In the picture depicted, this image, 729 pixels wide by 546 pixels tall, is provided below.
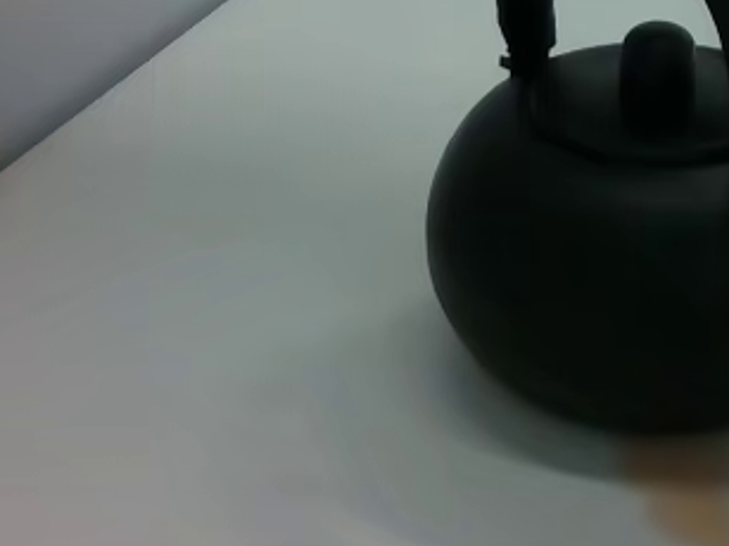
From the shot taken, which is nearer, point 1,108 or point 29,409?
point 29,409

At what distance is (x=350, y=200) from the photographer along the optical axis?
0.546 meters

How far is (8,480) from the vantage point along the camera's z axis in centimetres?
42.4

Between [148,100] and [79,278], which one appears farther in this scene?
[148,100]

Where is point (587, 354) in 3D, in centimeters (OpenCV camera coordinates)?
(5.9, 2.2, 37.9)

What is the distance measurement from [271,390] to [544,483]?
0.306 feet

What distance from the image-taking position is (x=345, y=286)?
496 mm

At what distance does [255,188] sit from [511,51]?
165mm

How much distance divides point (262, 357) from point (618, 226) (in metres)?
0.144

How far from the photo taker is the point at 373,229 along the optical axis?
526 mm

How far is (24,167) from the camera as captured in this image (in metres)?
0.584

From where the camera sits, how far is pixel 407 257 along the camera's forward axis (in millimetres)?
509

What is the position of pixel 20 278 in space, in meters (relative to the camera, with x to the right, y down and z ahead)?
(-0.120, 0.002, 0.514)

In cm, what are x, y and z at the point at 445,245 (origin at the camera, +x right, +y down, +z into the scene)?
(2.3, -0.8, 40.9)

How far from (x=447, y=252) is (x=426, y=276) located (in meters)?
0.091

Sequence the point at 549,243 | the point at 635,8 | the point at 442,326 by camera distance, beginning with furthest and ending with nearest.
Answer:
the point at 635,8 > the point at 442,326 > the point at 549,243

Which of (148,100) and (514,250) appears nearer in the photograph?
(514,250)

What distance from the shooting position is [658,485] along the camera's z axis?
401mm

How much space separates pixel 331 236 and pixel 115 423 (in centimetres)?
11.8

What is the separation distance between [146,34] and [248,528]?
1.072 feet

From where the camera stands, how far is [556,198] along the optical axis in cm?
37.7

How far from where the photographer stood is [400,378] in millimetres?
450

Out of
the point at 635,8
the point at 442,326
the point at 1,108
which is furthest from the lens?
the point at 635,8
